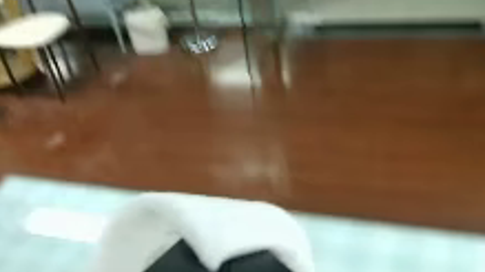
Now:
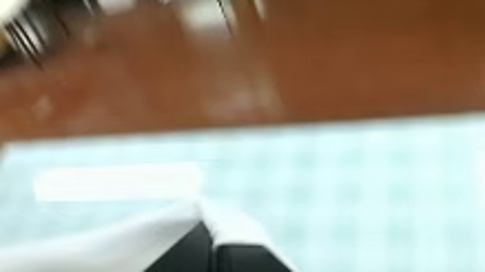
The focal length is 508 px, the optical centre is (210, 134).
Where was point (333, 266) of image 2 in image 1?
out of view
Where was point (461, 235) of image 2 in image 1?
out of view
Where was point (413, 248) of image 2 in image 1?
out of view
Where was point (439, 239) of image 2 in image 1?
out of view
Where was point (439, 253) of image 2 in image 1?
out of view
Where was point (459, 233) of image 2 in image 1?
out of view
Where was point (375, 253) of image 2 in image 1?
out of view
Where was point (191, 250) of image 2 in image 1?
on the gripper
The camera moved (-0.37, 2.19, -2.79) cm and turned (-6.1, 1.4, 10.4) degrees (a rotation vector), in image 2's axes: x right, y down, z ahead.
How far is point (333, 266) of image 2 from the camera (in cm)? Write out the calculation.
In image 1: out of view, so can't triangulate
Depth by eye ≈ 70.4 cm
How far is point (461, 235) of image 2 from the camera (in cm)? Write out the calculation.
In image 1: out of view, so can't triangulate
Depth by eye ≈ 67.9 cm
